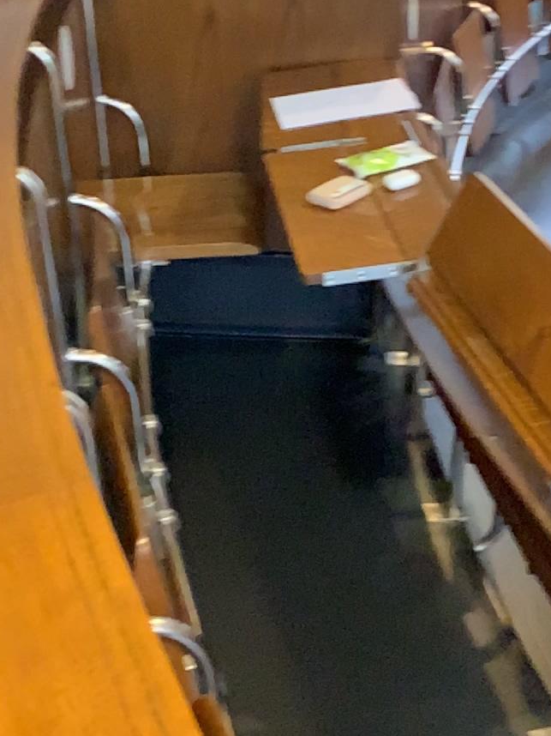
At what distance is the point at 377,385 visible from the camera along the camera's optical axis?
333 cm

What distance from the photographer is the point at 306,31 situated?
3.22 m

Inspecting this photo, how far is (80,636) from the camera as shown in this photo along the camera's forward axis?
1046 mm

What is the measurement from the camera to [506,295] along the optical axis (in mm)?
1958

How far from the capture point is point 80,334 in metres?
2.43

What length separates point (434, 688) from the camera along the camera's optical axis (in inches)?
97.0

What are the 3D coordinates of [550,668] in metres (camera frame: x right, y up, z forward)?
(0.52, -0.56, 2.64)

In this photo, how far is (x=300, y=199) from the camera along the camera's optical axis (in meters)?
2.48

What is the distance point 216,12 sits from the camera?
3.20m

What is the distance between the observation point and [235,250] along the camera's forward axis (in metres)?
3.25

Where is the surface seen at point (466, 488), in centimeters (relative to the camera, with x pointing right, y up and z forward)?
(41, -25, 296)

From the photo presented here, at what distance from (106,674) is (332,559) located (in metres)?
1.80

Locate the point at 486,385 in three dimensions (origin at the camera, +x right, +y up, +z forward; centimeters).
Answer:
(31, -2, 199)
